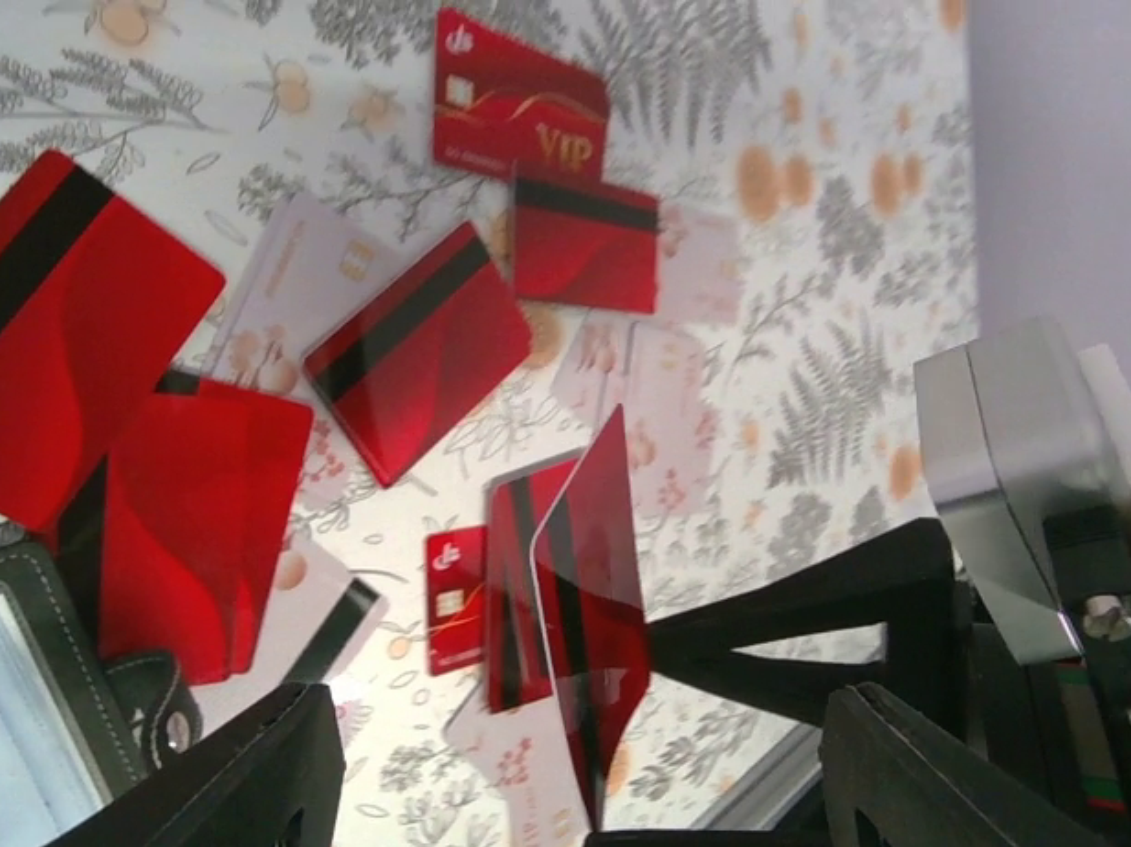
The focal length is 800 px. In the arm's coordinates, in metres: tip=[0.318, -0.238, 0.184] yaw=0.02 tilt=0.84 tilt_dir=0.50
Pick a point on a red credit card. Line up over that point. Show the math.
Red credit card: at (519, 110)
Where the gripper would land: (147, 530)
Offset right in the image ≈ 0.139 m
Offset up in the image ≈ 0.143 m
Image right, in the arm's axes = (cos(yaw), sin(yaw)) = (cos(0.02), sin(0.02)) = (1.000, 0.020)
Image up, in the arm's axes = (-sin(yaw), cos(yaw)) = (-0.020, 1.000)
Move = offset right * image right + offset up * image up = 0.139 * (1.000, 0.020) + 0.143 * (-0.020, 1.000) = (0.136, 0.146) m
Target = tip + move = (0.318, -0.238) + (0.136, 0.146) = (0.454, -0.092) m
Length of the move = sqrt(0.136^2 + 0.146^2) = 0.200 m
Lined up before moving (within 0.02 m)? 0.200 >= 0.02, so no
